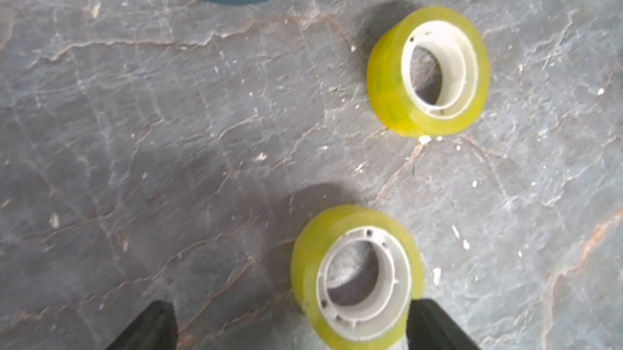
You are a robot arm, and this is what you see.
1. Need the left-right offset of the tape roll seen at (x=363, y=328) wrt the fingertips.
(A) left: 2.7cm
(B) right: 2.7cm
(B)
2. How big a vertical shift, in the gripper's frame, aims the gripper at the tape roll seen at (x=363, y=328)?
Down: 1.9cm.
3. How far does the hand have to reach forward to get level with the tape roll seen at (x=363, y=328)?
1.0cm.
